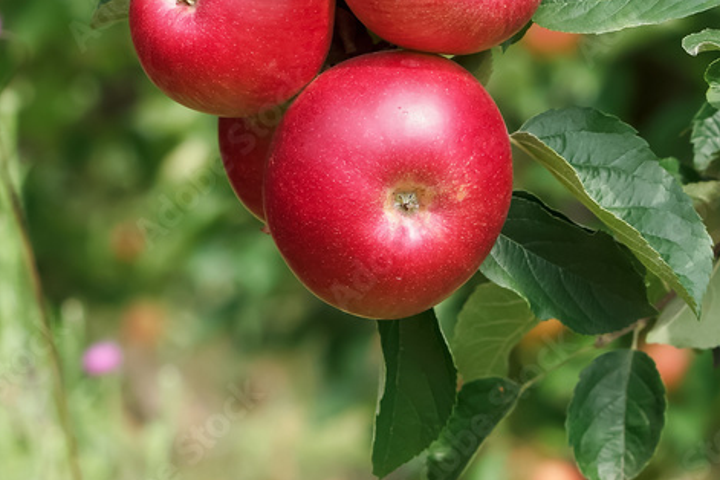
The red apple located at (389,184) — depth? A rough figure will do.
535 millimeters.
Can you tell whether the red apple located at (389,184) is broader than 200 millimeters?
Nope.
